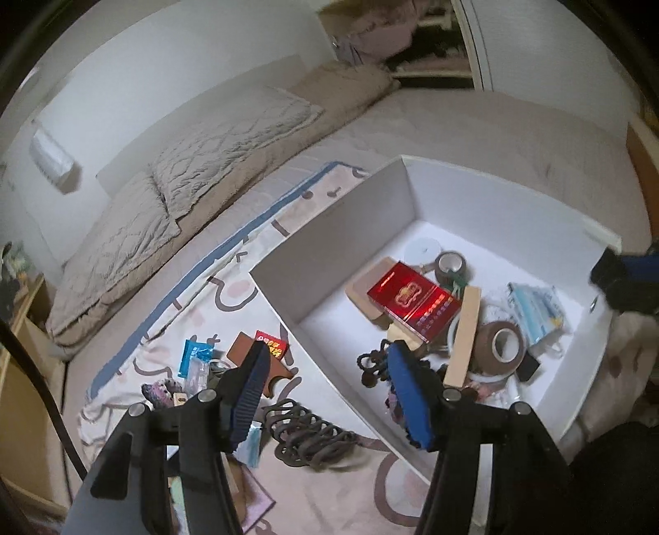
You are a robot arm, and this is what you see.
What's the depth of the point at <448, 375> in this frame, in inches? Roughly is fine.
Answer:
Approximately 7 in.
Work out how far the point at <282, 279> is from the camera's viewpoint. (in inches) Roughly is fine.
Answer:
I'd say 12 in.
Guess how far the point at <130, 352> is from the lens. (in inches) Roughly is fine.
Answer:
Somewhere near 17 in.
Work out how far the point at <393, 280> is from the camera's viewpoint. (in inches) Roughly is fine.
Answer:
It's 10 in away.
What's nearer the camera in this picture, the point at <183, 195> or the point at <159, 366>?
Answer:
It's the point at <159, 366>.
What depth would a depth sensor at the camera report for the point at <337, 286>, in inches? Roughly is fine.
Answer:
The camera is 14 in from the point at <337, 286>.
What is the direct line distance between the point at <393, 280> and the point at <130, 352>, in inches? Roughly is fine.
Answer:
About 23 in.
